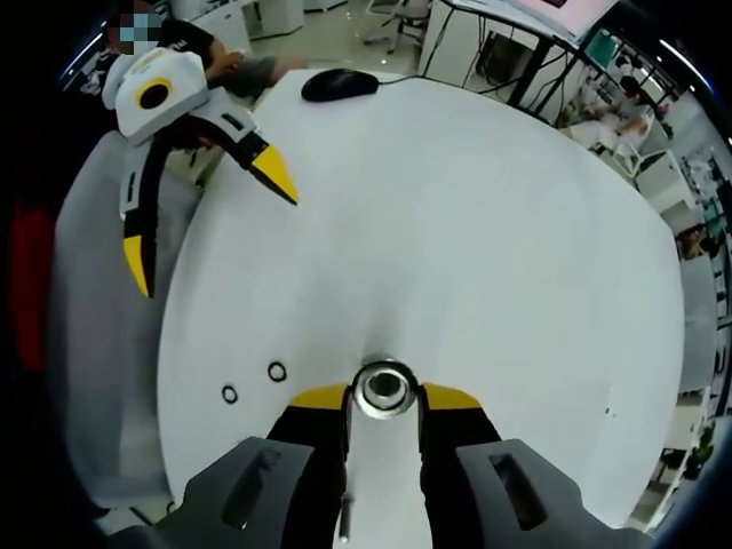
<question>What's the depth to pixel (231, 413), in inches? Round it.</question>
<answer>About 7 in</answer>
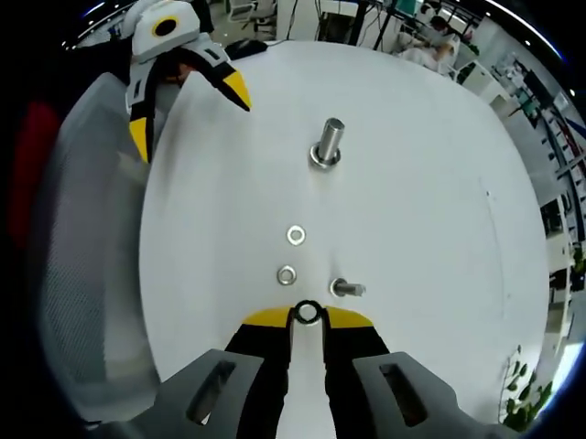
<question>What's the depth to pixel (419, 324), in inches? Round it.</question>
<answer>About 7 in</answer>
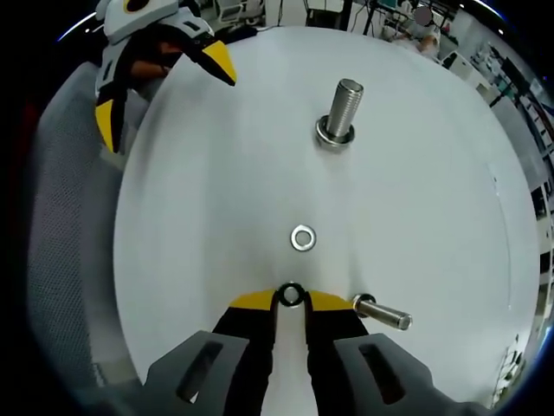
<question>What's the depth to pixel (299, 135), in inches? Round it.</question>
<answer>About 6 in</answer>
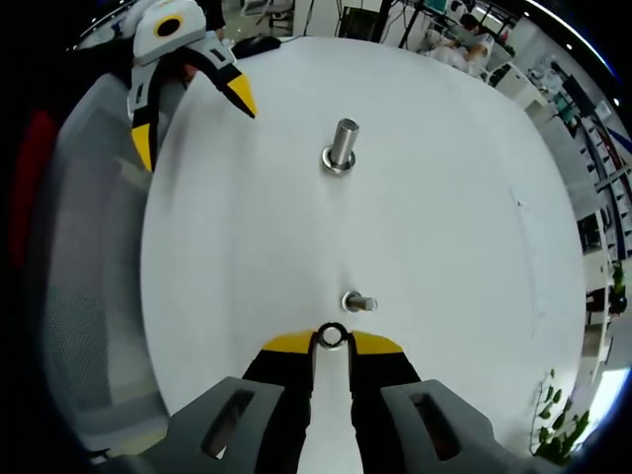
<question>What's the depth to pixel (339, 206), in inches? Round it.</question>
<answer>About 8 in</answer>
